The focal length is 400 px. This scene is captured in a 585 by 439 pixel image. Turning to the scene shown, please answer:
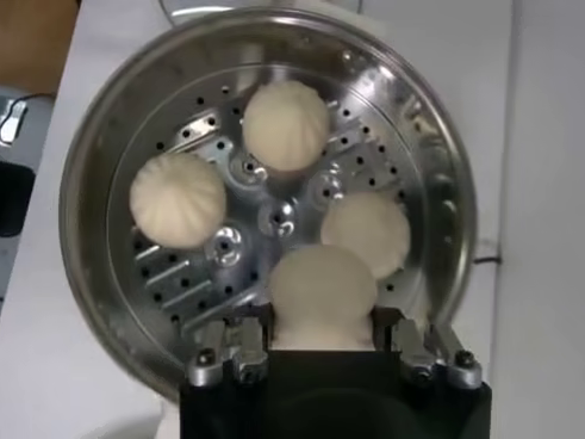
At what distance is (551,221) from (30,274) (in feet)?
2.21

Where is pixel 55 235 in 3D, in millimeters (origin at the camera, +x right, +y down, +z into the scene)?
(-280, 19, 472)

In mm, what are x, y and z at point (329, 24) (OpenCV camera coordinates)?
(29, -152, 309)

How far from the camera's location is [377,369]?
0.511 ft

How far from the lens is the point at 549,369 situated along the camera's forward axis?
0.51 m

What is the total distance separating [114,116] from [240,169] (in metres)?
0.11

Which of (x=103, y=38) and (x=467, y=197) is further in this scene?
(x=103, y=38)

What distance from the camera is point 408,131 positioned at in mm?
346

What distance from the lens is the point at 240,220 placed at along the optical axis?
0.34m

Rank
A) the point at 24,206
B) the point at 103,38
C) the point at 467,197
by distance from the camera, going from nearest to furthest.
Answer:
1. the point at 467,197
2. the point at 103,38
3. the point at 24,206

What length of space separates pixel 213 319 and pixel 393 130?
23.1cm

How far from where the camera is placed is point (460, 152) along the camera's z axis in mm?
305

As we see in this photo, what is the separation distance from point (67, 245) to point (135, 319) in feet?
0.28

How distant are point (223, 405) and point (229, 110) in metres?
0.27

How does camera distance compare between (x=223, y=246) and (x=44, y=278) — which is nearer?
(x=223, y=246)

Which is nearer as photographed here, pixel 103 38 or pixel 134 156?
pixel 134 156

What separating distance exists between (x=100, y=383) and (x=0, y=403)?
10.4cm

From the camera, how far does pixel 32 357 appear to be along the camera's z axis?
447 mm

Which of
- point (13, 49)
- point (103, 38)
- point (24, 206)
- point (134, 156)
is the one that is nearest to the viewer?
point (134, 156)

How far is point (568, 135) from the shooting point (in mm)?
553

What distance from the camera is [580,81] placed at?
562mm

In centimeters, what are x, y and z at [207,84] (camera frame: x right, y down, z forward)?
(-7.4, -11.9, 35.0)

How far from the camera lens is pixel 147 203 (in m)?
0.29
